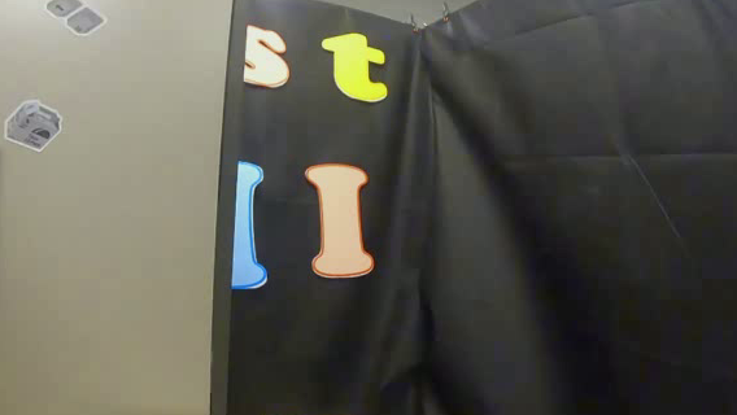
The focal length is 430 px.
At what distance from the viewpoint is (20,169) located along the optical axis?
21.4 cm

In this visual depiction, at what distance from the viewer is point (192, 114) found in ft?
0.93

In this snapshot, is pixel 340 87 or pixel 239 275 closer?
pixel 239 275

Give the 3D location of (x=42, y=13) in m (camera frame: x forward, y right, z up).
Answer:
(0.225, -0.237, 0.200)

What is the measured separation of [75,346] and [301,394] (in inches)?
31.47

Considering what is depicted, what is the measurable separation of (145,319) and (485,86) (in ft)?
3.32

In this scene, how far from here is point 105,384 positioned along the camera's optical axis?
0.761ft

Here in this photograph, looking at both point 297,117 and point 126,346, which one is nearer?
point 126,346

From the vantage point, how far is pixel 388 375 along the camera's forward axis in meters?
1.04

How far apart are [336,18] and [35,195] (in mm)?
1186

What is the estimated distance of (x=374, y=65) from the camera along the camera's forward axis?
1.21 m

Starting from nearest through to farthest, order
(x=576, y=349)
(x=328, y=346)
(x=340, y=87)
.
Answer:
(x=576, y=349) < (x=328, y=346) < (x=340, y=87)

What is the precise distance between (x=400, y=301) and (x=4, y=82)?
102.8 centimetres

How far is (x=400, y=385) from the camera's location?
1.04 m

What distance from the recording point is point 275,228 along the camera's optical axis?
0.91m

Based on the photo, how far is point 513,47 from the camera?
934 mm

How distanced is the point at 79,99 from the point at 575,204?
82.6 centimetres

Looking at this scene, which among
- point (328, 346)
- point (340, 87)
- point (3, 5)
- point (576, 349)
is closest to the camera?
point (3, 5)

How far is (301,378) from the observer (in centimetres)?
91.2

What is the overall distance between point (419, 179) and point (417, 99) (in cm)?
29.1

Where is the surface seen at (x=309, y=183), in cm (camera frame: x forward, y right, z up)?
(99.0, -13.9, 6.6)

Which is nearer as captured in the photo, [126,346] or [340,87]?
[126,346]

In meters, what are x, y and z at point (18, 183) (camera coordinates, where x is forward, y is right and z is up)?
(0.213, -0.236, 0.032)
